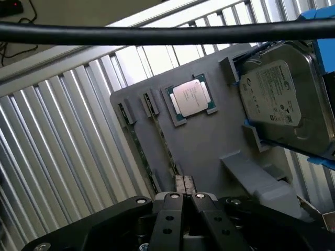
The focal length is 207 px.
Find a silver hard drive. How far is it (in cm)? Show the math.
Location: (285, 100)
Edges: (270, 47), (299, 150)
Size in the image = √((299 − 270)² + (150 − 47)²) = 107 px
Actual size ≈ 9.9 cm
Depth = focal length × actual size ÷ size in the image = 207 × 9.9 ÷ 107 = 19.2 cm
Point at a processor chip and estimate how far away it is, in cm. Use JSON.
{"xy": [189, 98], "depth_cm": 27.4}
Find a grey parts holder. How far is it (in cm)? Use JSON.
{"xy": [209, 141], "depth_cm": 29.5}
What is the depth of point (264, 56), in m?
0.188
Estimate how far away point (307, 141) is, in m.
0.174
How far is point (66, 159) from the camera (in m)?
0.309
